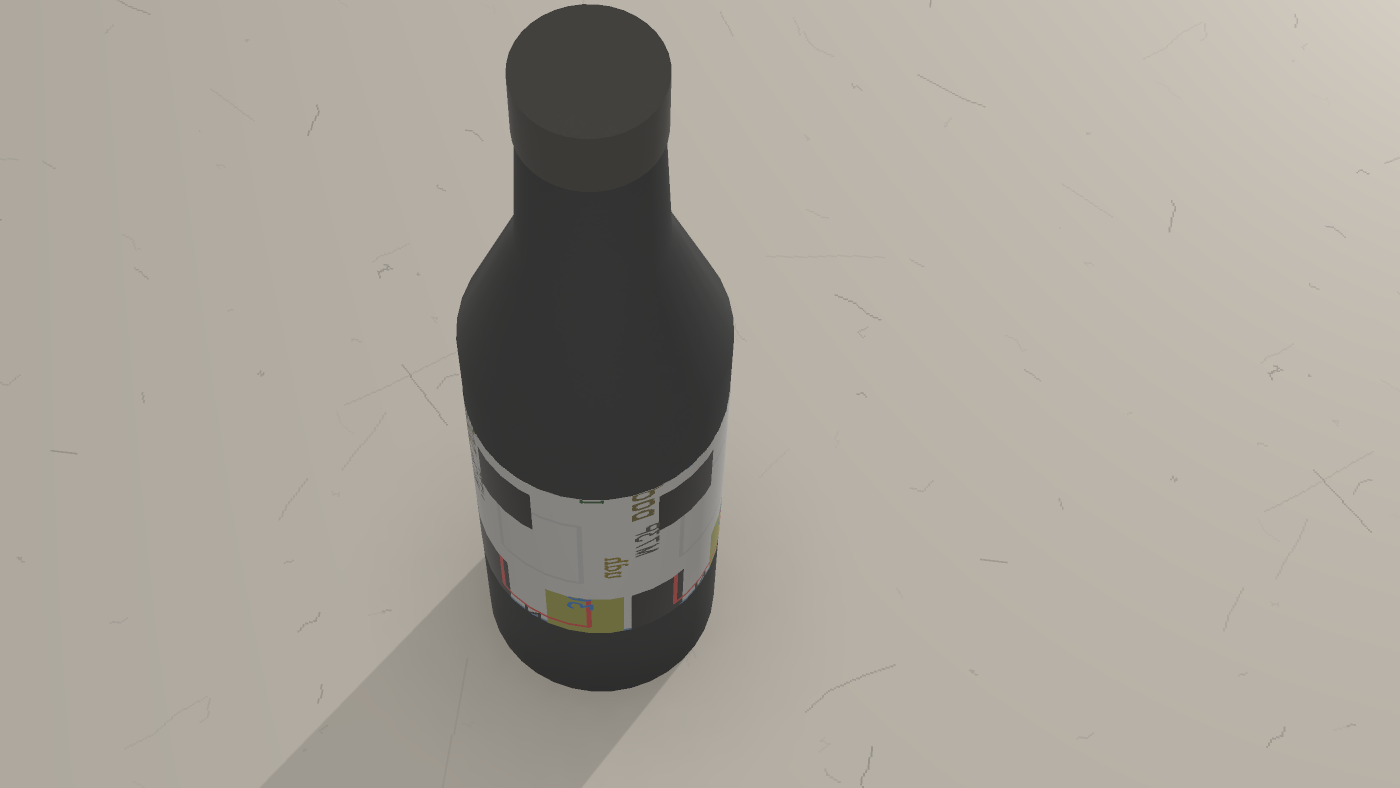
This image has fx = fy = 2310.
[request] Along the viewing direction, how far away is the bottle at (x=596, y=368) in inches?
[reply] Approximately 18 inches
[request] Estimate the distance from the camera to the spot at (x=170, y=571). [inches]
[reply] Approximately 24 inches
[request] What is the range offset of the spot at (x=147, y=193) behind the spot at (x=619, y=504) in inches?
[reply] Approximately 7 inches
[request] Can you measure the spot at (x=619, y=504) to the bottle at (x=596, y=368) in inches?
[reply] Approximately 2 inches
